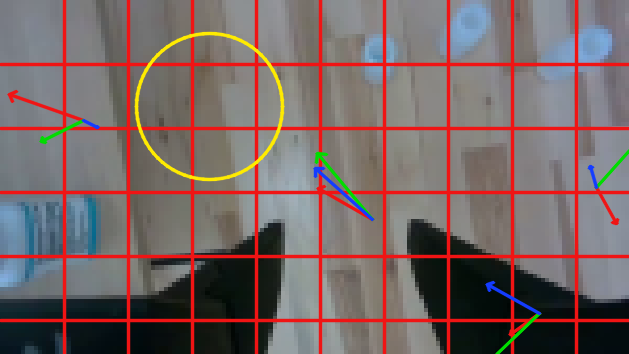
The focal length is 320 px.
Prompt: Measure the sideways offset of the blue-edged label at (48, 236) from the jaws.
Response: It comes to 18.2 cm to the left.

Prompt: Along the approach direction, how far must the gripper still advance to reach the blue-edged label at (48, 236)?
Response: Estimated 7.9 cm.

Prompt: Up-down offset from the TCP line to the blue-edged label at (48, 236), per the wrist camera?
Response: Go 4.7 cm down.

